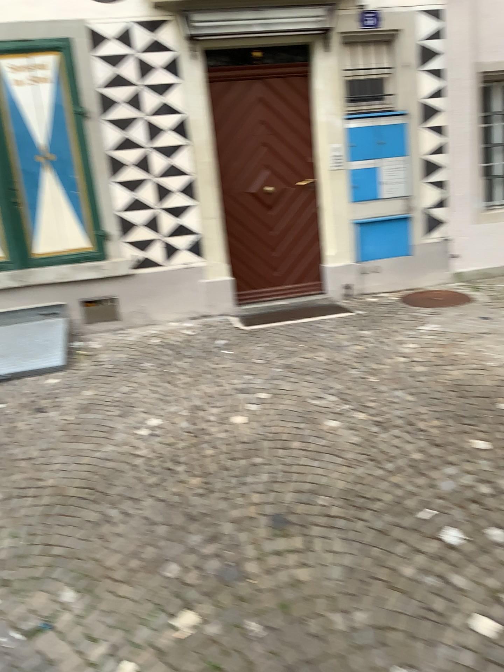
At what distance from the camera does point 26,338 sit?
16.0 ft

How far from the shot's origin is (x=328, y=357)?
4156 millimetres

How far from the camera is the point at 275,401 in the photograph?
139 inches

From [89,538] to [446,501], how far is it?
155cm

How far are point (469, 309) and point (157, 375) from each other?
109 inches

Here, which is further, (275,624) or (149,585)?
(149,585)

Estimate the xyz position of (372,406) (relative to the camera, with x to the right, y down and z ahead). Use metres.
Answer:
(0.71, 0.43, 3.31)

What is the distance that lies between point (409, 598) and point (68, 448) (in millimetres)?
2108

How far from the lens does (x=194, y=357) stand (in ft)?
14.8

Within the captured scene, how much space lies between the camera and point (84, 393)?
4055 millimetres

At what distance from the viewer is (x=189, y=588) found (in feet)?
6.88

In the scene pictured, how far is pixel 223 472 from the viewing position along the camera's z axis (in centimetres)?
282

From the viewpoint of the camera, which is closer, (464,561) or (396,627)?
(396,627)

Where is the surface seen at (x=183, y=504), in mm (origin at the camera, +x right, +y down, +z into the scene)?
(-321, 789, 2607)

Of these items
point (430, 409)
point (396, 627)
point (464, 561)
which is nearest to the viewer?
point (396, 627)

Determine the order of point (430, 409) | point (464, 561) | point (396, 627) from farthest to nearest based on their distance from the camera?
point (430, 409), point (464, 561), point (396, 627)

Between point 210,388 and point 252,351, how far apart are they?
2.31 feet

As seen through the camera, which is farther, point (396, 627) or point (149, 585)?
point (149, 585)

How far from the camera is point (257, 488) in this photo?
2658mm

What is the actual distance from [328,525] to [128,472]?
1.13m

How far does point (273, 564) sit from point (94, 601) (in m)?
0.68

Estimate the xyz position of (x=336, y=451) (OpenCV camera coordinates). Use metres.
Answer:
(0.43, 0.60, 2.88)

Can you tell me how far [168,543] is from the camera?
2.36m
